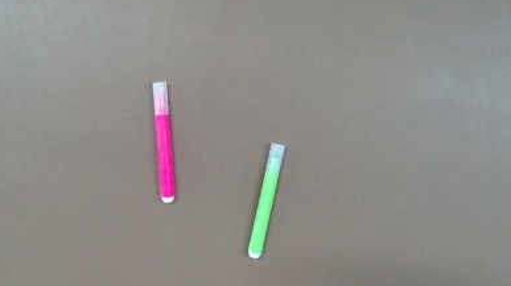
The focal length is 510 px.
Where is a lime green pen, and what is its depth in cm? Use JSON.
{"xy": [277, 149], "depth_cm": 55.7}
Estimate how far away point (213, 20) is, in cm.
53.7
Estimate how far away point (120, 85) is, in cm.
55.5
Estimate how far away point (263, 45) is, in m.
0.539
